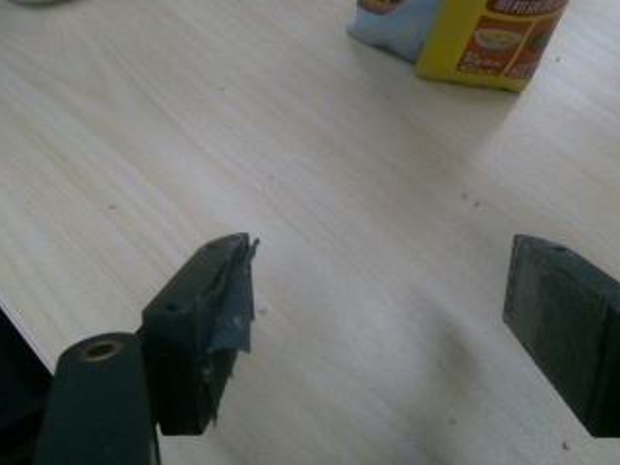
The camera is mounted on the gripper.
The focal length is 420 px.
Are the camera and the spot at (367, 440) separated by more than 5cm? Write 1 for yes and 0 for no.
1
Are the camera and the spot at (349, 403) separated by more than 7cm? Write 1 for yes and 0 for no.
1
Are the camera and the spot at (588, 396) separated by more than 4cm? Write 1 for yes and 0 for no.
1
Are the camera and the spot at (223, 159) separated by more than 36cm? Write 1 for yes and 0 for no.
0
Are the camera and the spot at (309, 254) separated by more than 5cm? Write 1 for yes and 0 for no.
1
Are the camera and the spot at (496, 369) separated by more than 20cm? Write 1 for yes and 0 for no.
0
